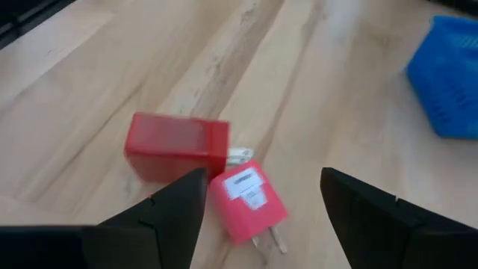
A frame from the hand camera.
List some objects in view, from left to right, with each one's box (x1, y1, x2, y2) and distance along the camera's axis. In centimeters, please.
red rectangular block: [125, 113, 229, 182]; 12.6 cm
pink block with label: [210, 160, 287, 244]; 12.9 cm
blue plastic basket: [407, 16, 478, 139]; 21.3 cm

